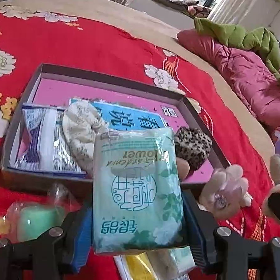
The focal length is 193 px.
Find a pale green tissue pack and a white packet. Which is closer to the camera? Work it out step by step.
Pale green tissue pack: pixel (138, 192), depth ≈ 10.0 cm
White packet: pixel (46, 141), depth ≈ 16.8 cm
Comparison: 10.0 < 16.8
Closer to the camera: pale green tissue pack
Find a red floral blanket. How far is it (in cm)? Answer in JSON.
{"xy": [96, 51], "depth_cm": 43.2}
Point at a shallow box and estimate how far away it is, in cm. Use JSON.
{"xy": [112, 79], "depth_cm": 33.7}
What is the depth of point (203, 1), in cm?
277.5
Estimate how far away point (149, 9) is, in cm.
229.7
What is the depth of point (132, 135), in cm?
11.6
